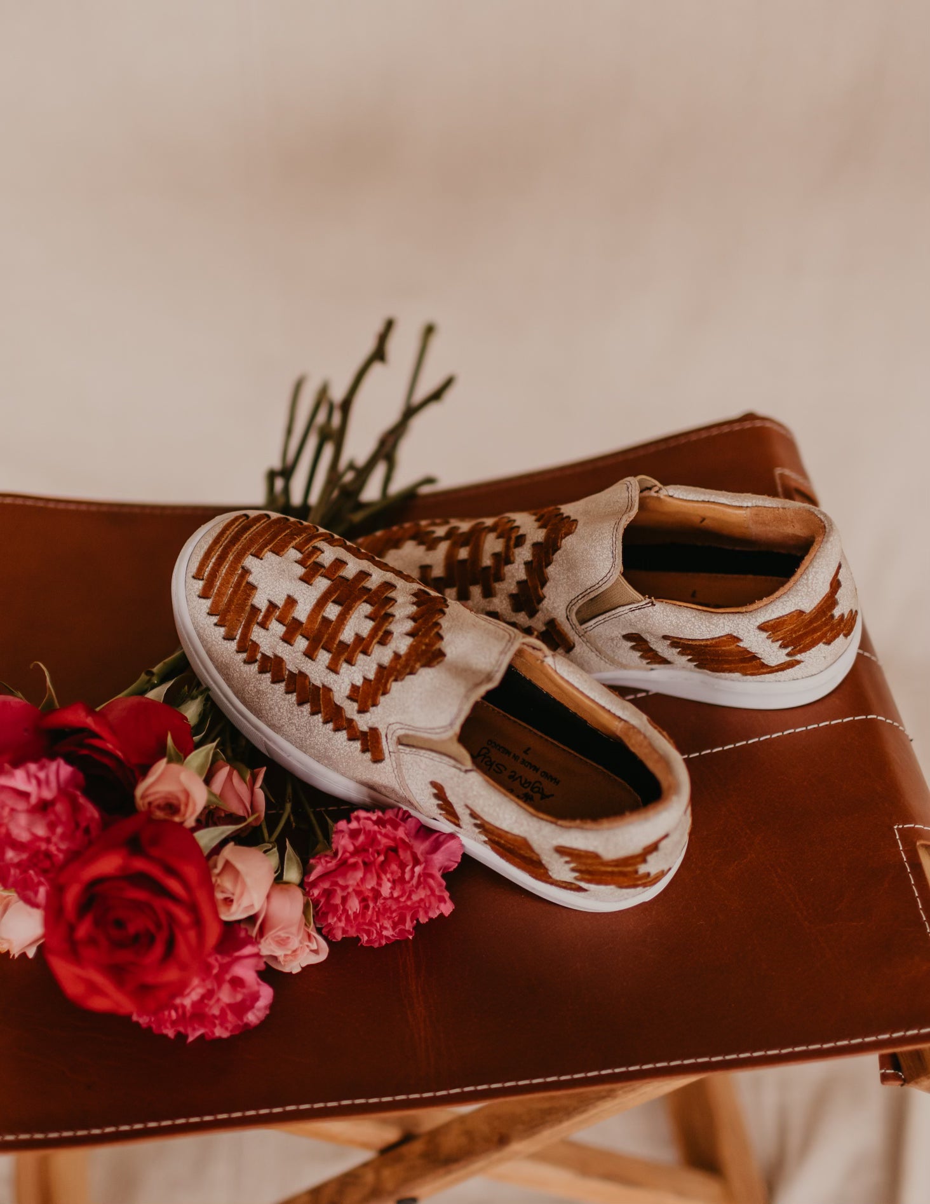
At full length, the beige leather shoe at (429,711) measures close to 24.8 centimeters.
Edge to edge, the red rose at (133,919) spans 7.5 centimeters.
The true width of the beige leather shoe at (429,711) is 9.2 centimeters.
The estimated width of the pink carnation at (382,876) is 6.7 centimeters.
